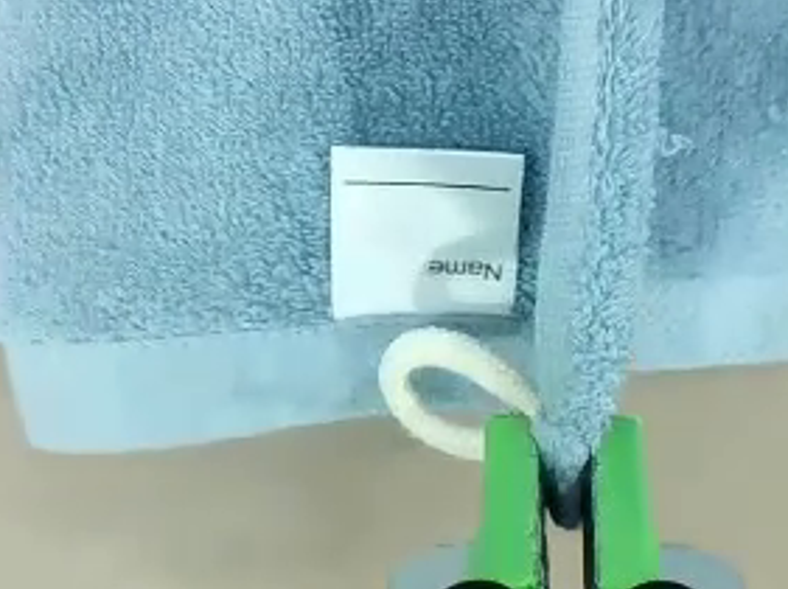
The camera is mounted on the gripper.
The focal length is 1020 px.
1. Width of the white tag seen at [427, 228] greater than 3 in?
No
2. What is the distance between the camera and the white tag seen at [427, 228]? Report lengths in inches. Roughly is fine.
7
